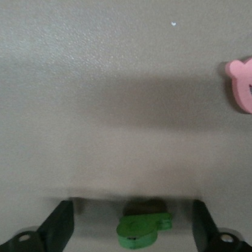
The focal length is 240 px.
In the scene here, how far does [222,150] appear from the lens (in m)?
0.134

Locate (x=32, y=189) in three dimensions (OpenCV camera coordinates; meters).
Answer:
(-0.060, 0.041, 0.156)

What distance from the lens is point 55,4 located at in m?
0.131

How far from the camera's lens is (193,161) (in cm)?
13.8

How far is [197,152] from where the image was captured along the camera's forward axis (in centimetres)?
13.7

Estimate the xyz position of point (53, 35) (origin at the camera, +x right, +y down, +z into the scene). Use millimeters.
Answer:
(-40, -50, 135)

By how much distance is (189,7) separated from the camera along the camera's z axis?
0.122m

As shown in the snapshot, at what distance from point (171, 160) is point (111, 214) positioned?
54 mm

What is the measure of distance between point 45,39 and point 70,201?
9.8cm

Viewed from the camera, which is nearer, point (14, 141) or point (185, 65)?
point (185, 65)

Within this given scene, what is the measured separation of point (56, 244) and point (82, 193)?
3.3 cm

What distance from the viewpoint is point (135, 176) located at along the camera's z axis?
145mm

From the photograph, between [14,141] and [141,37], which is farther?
[14,141]

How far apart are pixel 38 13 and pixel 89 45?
0.106 ft

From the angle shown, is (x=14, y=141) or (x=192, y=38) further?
(x=14, y=141)

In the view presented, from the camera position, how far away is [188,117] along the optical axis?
0.133m

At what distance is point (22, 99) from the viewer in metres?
0.145
